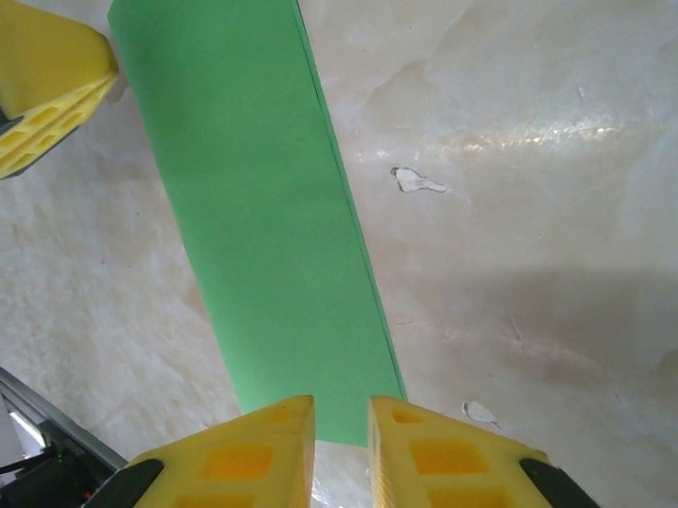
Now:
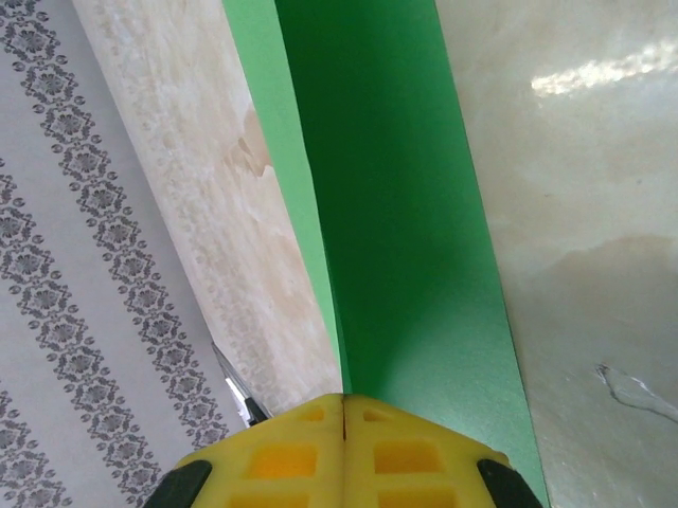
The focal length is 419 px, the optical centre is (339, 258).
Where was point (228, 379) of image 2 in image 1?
[13, 412]
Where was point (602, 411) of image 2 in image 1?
[395, 206]
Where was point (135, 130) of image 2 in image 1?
out of view
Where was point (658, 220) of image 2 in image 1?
[419, 50]
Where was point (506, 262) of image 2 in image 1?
[337, 111]
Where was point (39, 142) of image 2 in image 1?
out of view
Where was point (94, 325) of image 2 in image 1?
out of view
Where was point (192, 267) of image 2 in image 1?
out of view
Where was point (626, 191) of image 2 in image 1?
[404, 35]
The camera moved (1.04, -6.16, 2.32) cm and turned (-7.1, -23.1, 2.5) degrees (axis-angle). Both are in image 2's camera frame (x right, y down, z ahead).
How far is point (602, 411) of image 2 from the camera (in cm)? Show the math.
In image 1: (395, 206)
Lens distortion: small
Without the rotation = (395, 206) rotated by (7.1, 23.1, -2.5) degrees = (588, 132)
Parallax in y = 132 - 411 = -279 px
Pixels from centre = 132 - 258 = -126 px
Depth = (focal length * move down - pixels from centre * move ahead) / parallax = (419 * (-6.16) - (-126) * 2.32) / (-279) = (-2581.04 - (-292.32)) / (-279) = -2288.72 / (-279) = 8.2 cm
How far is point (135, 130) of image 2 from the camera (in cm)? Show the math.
In image 1: out of view, so can't triangulate
Depth by eye ~ 52.9 cm
